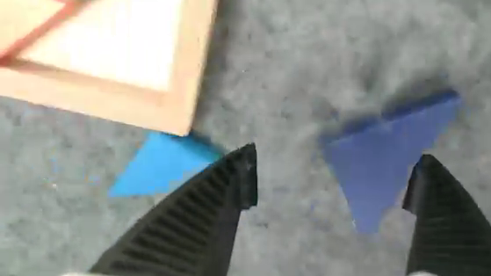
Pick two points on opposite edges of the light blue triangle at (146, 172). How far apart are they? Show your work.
Real size ≈ 3.8 cm
Edges: (112, 196), (196, 138)
Size in pixels = √((196 - 112)² + (196 - 138)²) = 102 px
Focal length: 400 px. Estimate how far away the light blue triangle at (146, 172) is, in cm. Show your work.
Distance from the camera = focal length × real size / size in pixels = 400 × 3.8 / 102 = 14.9 cm
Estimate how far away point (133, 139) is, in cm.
14.5
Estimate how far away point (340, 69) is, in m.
0.14
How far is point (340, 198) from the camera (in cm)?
15.7
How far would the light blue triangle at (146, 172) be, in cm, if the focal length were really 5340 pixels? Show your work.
Distance from the camera = focal length × real size / size in pixels = 5340 × 3.8 / 102 = 198.9 cm
